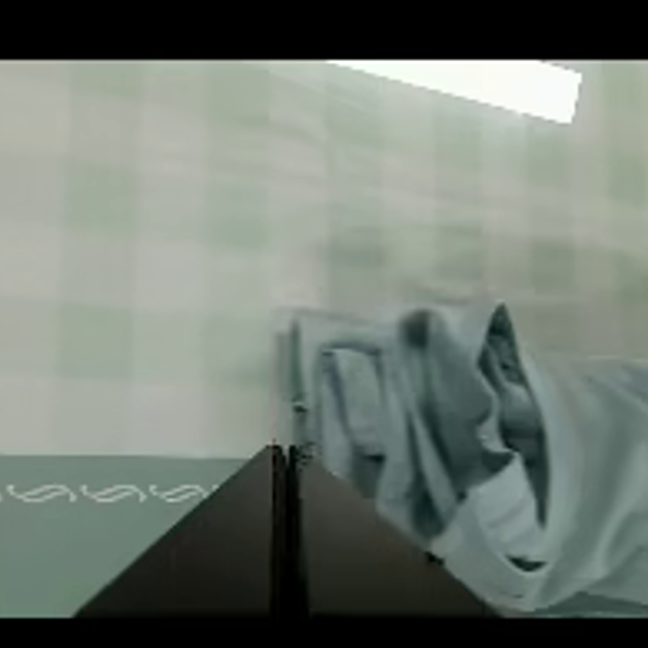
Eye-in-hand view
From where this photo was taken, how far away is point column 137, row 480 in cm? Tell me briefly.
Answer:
Roughly 39.5 centimetres.
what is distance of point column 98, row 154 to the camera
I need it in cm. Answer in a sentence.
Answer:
It's about 42.4 centimetres away.
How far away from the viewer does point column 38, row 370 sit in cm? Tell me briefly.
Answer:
38.6 centimetres, roughly.
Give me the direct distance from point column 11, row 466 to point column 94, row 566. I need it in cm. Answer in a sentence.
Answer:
My estimate is 6.2 centimetres.
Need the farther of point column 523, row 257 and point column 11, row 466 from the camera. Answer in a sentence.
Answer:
Point column 523, row 257 lies farther out.
